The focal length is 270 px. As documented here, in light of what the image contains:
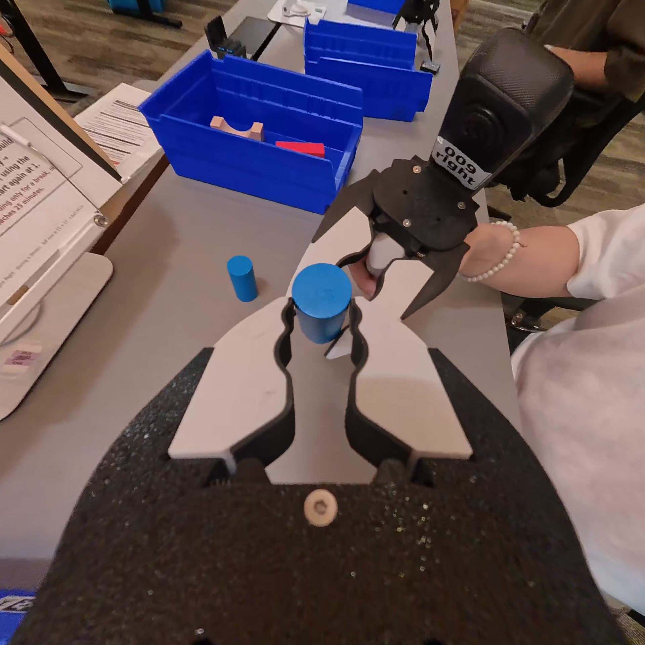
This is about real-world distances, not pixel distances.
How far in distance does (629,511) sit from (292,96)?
71.1 cm

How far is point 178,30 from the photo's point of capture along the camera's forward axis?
228.9 centimetres

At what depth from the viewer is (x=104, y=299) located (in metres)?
0.349

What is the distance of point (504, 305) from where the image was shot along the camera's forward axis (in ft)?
1.685

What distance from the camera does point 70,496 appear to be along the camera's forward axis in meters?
0.255

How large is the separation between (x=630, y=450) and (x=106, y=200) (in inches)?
22.41

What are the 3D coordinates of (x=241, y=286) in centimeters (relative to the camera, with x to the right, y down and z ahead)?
(-10.1, -4.5, 33.5)

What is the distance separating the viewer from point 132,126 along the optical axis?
0.509 meters

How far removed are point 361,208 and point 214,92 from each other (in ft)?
1.708

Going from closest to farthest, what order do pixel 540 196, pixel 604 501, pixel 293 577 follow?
pixel 293 577 → pixel 604 501 → pixel 540 196

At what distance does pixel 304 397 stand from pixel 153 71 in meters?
2.773

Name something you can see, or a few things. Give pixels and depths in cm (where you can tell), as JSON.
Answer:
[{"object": "grey table", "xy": [167, 244], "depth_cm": 39.8}, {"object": "arch block", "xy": [257, 132]}]

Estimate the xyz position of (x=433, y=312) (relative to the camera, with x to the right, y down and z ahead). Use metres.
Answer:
(0.161, -0.014, 0.391)

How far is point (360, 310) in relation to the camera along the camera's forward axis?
0.113 meters

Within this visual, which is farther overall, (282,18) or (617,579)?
(282,18)

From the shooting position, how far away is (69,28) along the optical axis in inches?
83.10

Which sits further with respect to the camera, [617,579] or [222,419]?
[617,579]

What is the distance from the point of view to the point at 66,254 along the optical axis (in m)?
0.250
